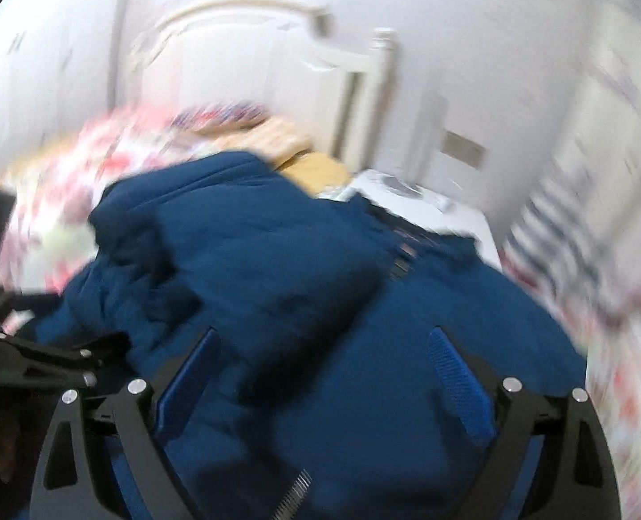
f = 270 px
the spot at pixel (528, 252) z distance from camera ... 647 millimetres.
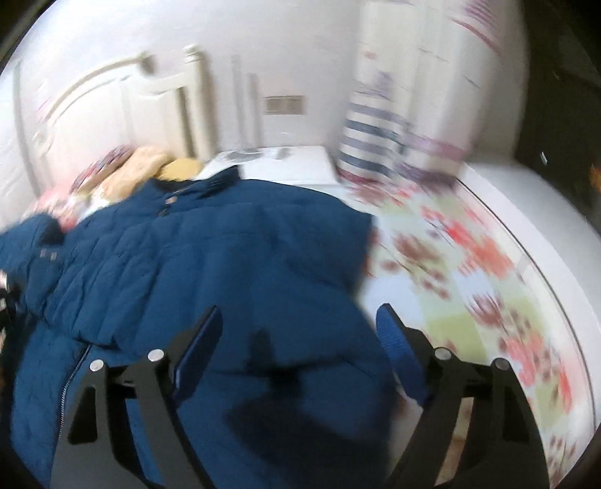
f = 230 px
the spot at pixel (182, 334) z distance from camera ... 80 millimetres.
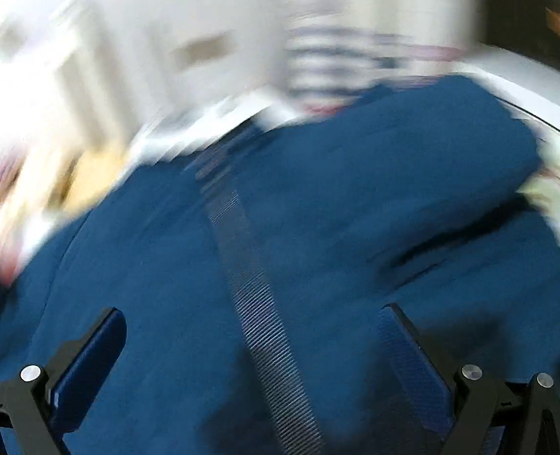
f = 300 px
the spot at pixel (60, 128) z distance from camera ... 827 millimetres.
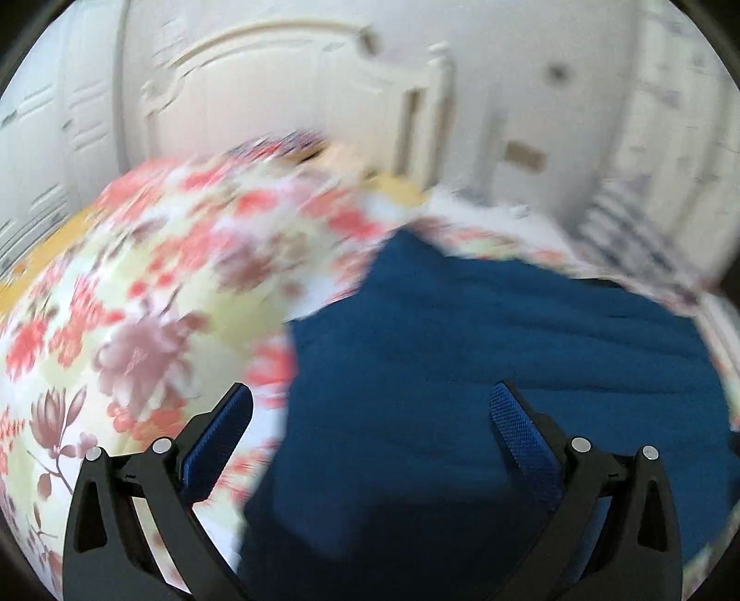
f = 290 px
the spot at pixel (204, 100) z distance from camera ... 867 millimetres.
